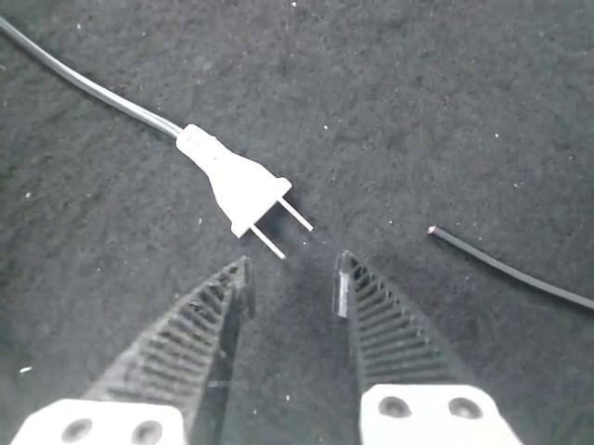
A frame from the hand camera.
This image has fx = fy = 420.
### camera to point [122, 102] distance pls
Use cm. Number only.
14.7

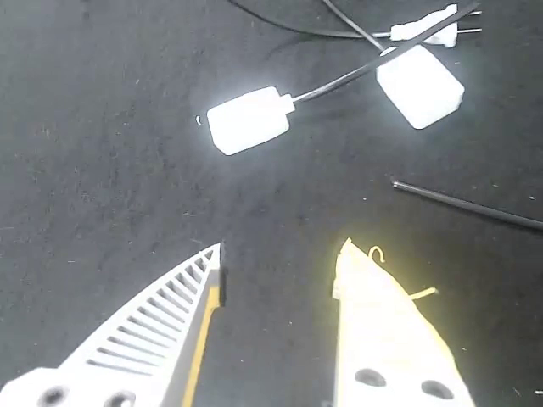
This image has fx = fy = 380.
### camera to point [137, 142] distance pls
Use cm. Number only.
29.7

